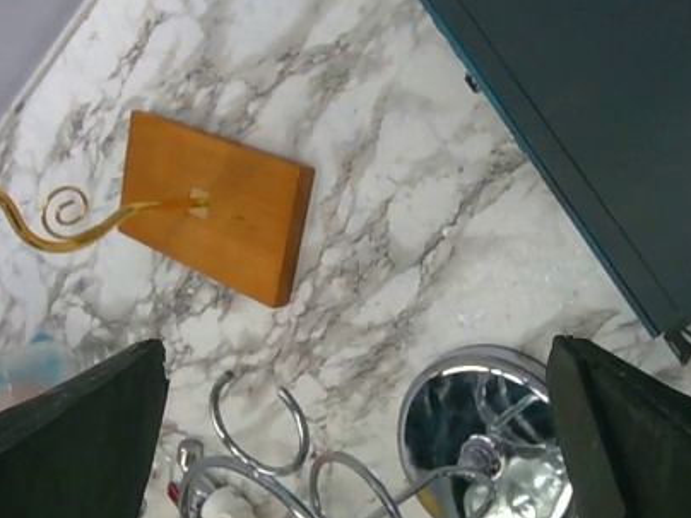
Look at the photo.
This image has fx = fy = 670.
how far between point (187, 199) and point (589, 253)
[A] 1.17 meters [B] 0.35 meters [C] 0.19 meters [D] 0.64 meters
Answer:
[B]
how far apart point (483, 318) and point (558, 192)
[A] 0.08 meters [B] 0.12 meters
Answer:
[B]
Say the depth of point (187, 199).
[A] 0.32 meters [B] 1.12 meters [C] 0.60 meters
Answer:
[C]
